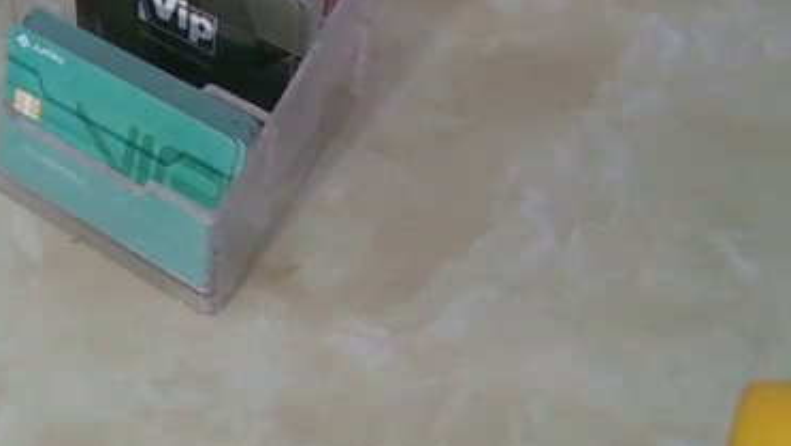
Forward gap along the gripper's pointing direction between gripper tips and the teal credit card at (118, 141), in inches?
6.2 inches
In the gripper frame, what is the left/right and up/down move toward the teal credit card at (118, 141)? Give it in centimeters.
left by 6.0 centimeters, then down by 4.9 centimeters
